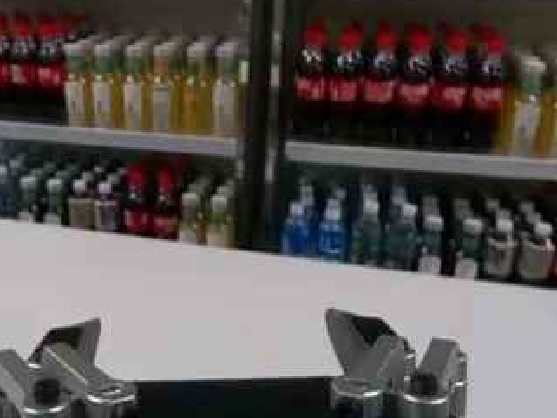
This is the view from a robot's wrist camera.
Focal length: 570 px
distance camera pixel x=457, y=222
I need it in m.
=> 1.32 meters.
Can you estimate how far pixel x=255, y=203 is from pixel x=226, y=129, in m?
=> 0.18 meters.
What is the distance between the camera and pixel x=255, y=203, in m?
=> 1.25 meters.
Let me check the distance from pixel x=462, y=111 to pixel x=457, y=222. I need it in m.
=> 0.25 meters.
